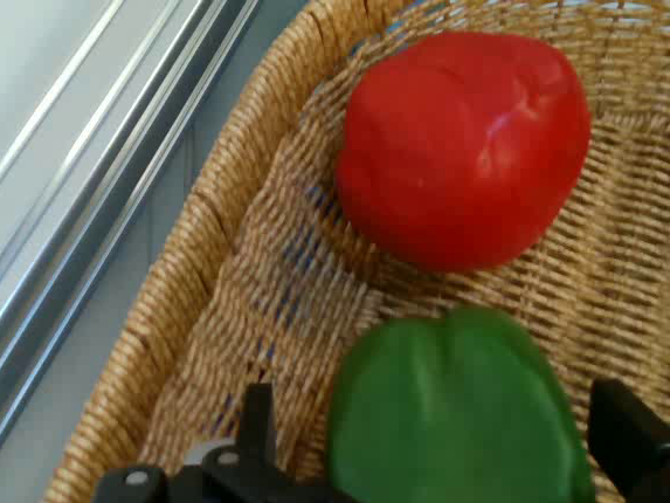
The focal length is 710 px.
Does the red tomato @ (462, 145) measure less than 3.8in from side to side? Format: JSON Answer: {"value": true}
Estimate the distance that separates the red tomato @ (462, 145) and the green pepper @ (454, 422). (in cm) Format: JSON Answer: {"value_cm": 7.8}
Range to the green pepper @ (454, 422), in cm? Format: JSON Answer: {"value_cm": 16.9}
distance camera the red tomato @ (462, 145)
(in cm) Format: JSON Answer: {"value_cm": 19.8}
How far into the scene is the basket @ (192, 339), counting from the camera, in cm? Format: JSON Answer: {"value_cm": 20.5}
